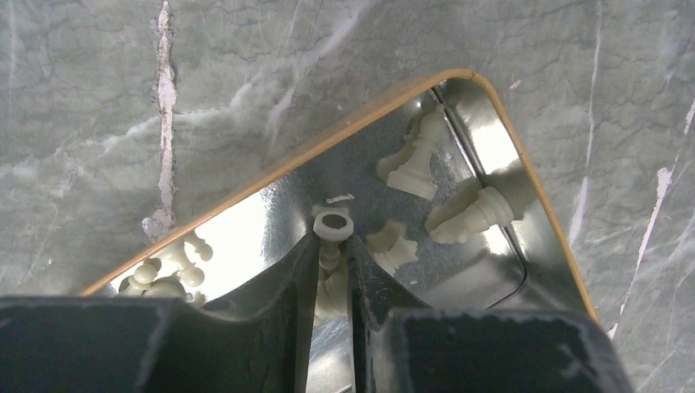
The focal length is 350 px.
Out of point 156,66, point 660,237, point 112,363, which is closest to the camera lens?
point 112,363

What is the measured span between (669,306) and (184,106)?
0.253 m

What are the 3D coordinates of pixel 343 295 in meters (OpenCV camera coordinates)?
(-0.001, 0.037, 0.137)

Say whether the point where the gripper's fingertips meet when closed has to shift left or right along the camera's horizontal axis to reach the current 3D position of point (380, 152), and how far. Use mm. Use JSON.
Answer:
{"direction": "right", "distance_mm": 20}

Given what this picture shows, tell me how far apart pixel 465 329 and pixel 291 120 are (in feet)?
0.397

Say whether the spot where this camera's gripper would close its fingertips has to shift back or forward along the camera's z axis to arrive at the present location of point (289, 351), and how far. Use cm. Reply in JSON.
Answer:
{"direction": "back", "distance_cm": 6.9}

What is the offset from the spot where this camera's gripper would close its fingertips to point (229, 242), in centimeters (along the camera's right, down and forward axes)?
(-4.4, 0.1, 0.1)

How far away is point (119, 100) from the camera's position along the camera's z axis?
13.3 cm

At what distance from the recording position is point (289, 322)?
80 mm

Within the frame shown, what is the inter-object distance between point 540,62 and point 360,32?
0.075 metres

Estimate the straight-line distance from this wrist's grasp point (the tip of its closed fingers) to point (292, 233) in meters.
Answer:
0.017

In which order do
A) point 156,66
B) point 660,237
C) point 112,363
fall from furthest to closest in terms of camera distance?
point 660,237
point 156,66
point 112,363

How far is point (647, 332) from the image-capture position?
0.187 meters

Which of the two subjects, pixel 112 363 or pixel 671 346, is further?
pixel 671 346

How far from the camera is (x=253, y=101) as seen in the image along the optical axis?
0.451 feet

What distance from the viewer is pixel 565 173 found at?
0.157m

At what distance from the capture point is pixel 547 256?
0.131 metres

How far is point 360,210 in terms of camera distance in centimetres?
15.2

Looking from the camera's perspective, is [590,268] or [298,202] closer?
[298,202]

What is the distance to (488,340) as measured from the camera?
3.2 cm

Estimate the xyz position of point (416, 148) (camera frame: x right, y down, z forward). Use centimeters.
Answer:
(2.7, -2.0, 13.8)

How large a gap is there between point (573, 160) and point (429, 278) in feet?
0.272

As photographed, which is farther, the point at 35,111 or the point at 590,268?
the point at 590,268

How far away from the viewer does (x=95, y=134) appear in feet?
0.446

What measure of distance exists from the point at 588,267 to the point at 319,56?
6.33 inches

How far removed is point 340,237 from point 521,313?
10.6 centimetres

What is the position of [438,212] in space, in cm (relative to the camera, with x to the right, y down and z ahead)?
(4.0, 0.6, 15.5)
